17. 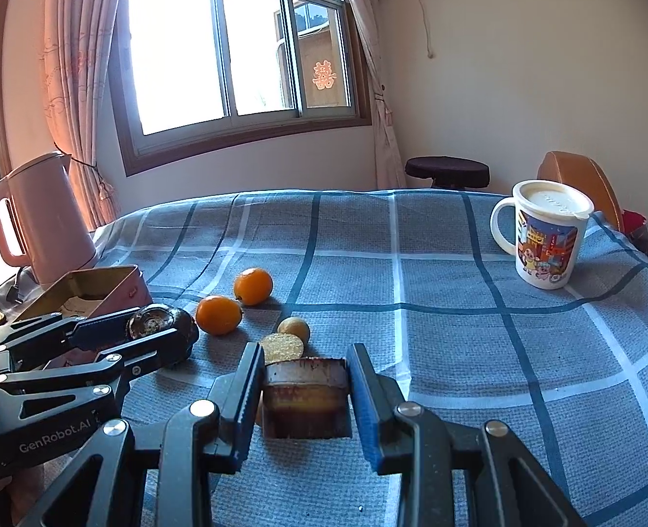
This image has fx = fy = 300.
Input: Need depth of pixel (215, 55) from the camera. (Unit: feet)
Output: About 4 feet.
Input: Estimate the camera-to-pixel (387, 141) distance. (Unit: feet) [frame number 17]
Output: About 7 feet.
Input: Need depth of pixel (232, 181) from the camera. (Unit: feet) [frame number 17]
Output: About 5 feet.
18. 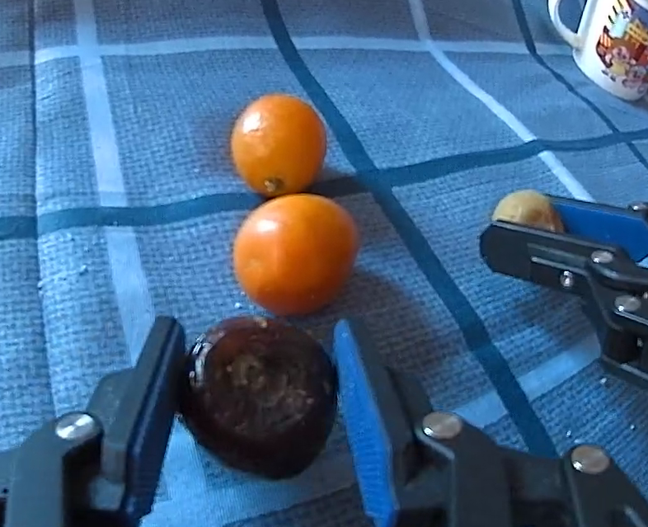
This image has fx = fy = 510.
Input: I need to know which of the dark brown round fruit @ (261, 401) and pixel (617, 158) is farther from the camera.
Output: Pixel (617, 158).
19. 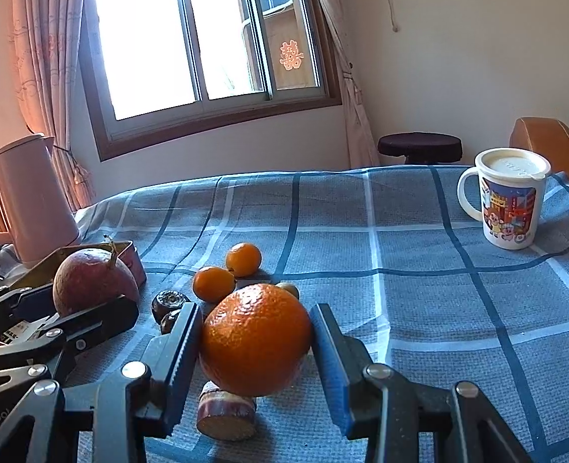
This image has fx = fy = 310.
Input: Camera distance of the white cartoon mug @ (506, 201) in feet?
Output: About 1 foot.
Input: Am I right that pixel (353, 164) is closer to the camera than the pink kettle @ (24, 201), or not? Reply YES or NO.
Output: NO.
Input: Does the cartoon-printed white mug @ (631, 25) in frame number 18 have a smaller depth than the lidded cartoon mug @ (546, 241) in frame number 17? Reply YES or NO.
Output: NO.
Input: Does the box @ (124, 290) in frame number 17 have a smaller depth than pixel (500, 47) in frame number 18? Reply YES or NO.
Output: YES.
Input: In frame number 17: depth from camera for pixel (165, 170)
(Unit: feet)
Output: About 4 feet.
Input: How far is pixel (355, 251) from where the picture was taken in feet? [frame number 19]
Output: About 1 foot.
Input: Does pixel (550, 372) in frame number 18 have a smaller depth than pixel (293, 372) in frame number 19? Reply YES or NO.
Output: NO.
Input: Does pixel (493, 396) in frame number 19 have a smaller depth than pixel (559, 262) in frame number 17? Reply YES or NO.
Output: YES.
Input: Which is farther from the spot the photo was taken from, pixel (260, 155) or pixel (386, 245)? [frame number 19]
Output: Pixel (260, 155).
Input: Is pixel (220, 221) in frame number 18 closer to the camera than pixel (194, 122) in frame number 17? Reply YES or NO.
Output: YES.
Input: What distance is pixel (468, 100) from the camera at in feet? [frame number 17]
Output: About 6 feet.
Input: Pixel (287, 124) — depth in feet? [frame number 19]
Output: About 6 feet.
